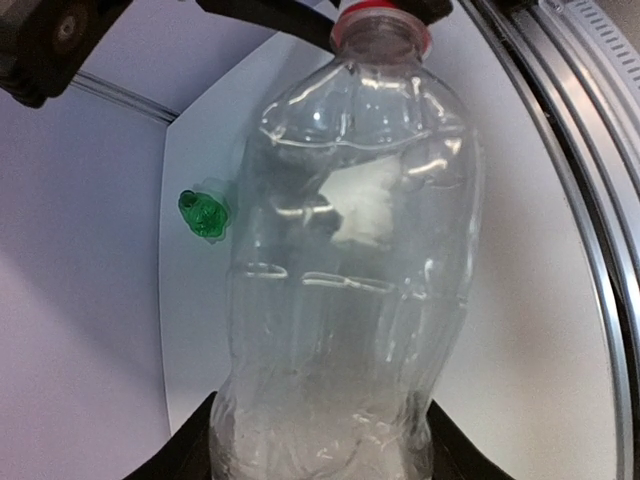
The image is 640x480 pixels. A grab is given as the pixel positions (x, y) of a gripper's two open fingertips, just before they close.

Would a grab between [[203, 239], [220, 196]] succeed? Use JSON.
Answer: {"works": true}

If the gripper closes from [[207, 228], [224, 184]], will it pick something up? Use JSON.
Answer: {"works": false, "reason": "finger_hits_object"}

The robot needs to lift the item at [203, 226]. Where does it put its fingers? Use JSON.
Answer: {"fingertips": [[200, 239], [201, 189]]}

